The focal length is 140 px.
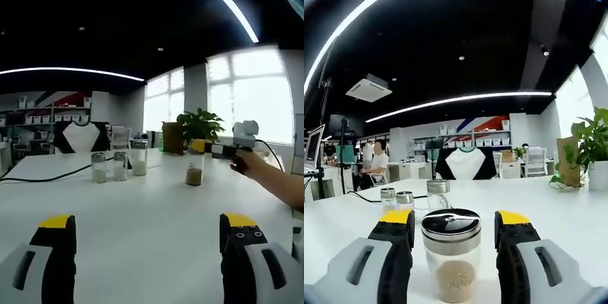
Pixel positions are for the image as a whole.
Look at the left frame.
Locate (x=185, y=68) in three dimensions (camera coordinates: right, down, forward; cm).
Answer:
(83.4, -202.9, 298.4)

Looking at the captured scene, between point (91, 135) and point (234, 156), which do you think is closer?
point (234, 156)

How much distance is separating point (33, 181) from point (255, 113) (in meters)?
2.789

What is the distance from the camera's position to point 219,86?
2.391 meters

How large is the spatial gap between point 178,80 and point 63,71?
11.992 ft

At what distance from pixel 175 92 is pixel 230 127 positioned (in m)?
1.737

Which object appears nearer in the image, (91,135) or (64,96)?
(91,135)

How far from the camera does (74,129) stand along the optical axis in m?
1.048

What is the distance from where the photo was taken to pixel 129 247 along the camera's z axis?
0.166m

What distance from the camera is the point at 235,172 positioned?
1.934 ft

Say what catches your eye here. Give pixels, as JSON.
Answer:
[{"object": "black cable", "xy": [43, 180]}]

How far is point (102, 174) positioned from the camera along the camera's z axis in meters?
0.417

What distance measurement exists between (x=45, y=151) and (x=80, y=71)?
287.7cm

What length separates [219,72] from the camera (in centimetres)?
233.7

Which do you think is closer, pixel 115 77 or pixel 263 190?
pixel 263 190

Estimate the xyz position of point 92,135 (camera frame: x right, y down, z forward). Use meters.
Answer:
(-0.504, -0.145, 1.128)

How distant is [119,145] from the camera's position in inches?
120.76

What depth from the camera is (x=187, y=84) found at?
118.13 inches
